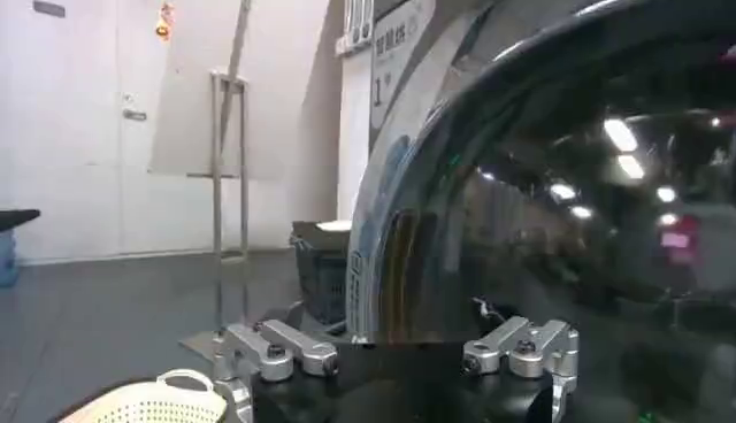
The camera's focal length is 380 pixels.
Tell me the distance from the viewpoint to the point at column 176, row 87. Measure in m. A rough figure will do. 1.3
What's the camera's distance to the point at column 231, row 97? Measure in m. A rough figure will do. 1.4
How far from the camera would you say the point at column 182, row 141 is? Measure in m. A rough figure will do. 1.3
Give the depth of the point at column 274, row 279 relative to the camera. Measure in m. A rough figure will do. 2.4
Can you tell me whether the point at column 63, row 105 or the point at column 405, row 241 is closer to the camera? point at column 405, row 241
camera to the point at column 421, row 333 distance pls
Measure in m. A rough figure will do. 0.4
